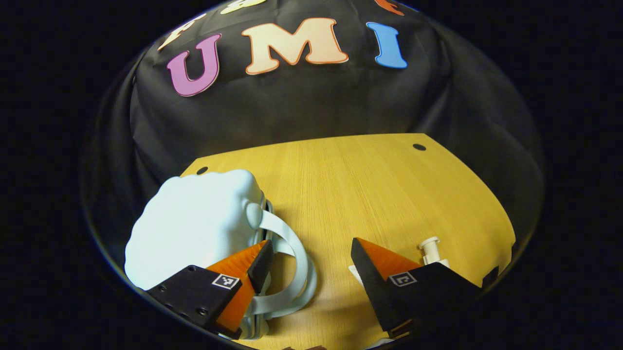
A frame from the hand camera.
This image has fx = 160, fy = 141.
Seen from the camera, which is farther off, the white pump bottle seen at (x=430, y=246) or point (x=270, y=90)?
point (x=270, y=90)

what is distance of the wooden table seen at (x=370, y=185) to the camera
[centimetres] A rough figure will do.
32

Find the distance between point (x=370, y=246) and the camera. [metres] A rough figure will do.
0.12

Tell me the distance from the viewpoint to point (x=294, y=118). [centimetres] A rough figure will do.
51

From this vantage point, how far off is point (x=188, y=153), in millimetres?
549

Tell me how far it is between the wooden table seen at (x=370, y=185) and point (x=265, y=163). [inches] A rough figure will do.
12

